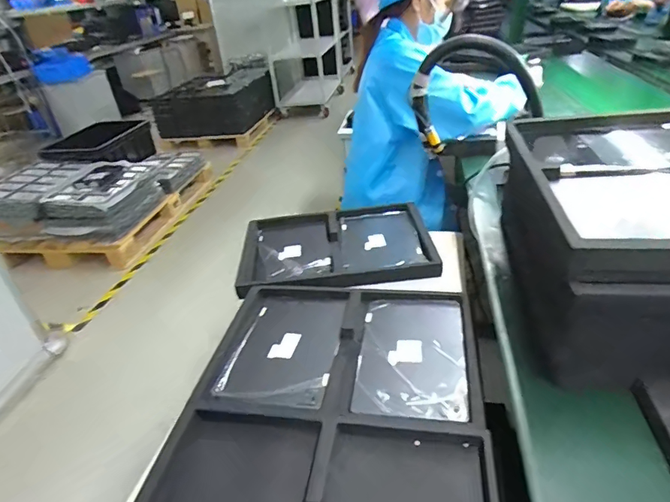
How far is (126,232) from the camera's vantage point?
202.8cm

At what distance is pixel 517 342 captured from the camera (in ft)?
1.850

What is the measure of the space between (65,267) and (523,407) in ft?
6.995

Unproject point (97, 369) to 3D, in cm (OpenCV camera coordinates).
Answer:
(-78.8, 39.2, 145.5)

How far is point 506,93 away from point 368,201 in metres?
0.471

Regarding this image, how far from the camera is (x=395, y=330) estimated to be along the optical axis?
0.754 metres

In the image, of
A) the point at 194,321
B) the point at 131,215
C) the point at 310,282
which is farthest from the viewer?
the point at 131,215

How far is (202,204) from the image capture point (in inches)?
101.96

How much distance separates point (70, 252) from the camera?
1975 millimetres

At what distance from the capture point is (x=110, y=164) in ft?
6.884

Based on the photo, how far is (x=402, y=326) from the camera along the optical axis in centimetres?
75.9

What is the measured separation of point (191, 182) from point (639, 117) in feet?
7.424

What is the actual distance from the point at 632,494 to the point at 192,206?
2487 mm

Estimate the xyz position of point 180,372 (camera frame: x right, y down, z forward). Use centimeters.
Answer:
(-54.0, 42.5, 153.7)

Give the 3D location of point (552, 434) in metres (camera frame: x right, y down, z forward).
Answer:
(0.226, 0.191, 0.455)

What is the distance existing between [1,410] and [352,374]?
1.322m

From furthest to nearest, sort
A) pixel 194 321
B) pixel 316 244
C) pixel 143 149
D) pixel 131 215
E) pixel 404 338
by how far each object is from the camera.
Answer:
pixel 143 149 > pixel 131 215 > pixel 194 321 > pixel 316 244 > pixel 404 338

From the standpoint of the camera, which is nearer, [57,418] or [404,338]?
[404,338]

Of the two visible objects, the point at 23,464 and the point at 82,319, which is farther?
the point at 82,319

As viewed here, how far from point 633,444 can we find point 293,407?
411 mm

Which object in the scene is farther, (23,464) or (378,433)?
(23,464)

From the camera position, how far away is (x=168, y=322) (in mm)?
1636

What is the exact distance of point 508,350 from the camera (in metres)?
0.560
